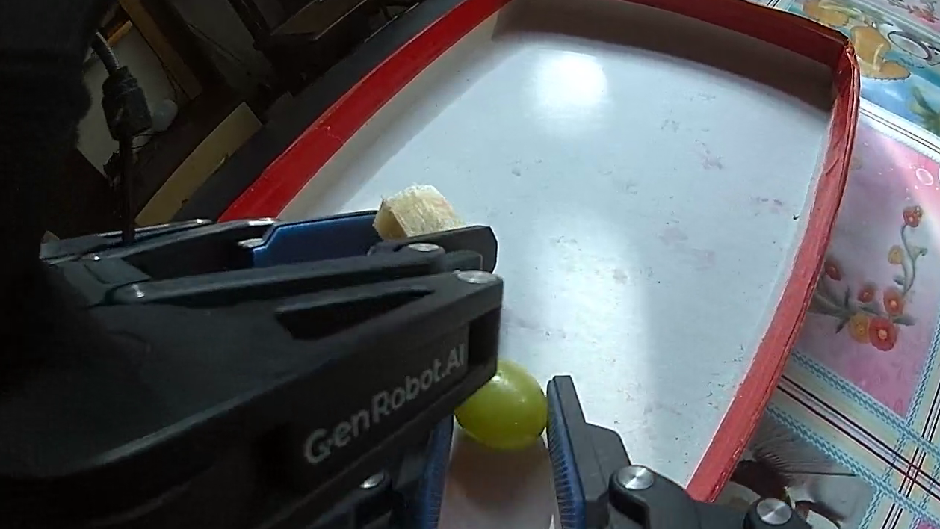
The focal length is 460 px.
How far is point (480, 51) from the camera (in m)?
0.24
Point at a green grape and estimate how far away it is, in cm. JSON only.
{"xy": [507, 412], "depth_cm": 11.2}
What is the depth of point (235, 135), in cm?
138.2
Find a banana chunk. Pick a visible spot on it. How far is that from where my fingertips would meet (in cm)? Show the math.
Where the fingertips would meet: at (500, 403), depth ≈ 12.9 cm
Banana chunk: at (420, 211), depth ≈ 14.8 cm
Forward = object depth - fingertip depth = 14.8 - 12.9 = 1.9 cm
Right of the fingertips ≈ -2.6 cm
Down from the fingertips ≈ -5.8 cm
Straight-line distance = √(forward² + right² + down²) = √(1.9² + (-2.6)² + (-5.8)²) = 6.6 cm
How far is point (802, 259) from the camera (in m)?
0.11
